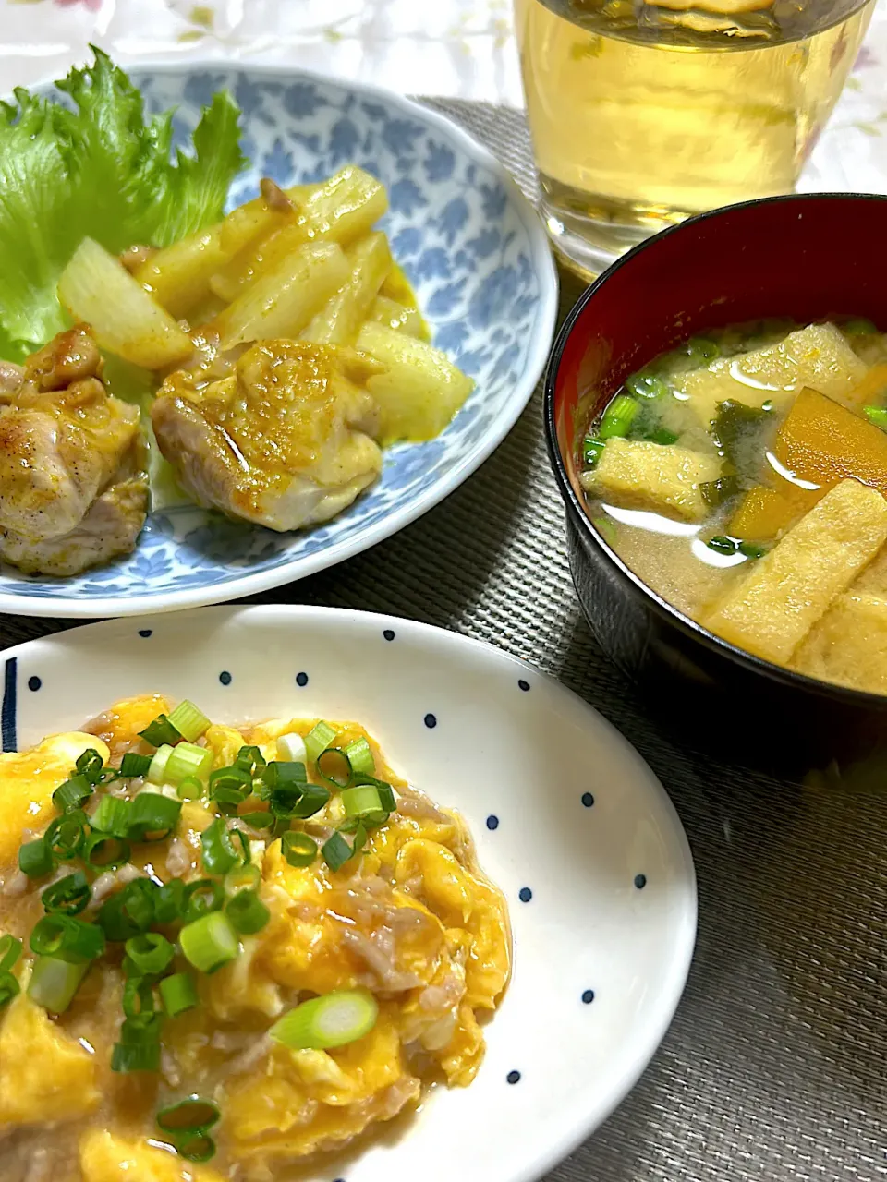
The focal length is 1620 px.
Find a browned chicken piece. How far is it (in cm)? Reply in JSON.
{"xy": [273, 433], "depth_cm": 48.6}
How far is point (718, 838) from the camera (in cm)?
43.0
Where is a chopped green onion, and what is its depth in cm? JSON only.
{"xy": [326, 1021], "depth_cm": 36.6}
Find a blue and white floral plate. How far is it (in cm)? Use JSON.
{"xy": [450, 282], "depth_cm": 56.3}
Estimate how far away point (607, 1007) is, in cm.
38.8
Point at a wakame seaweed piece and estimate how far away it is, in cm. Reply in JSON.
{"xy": [742, 439], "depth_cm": 44.5}
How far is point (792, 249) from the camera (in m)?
0.455
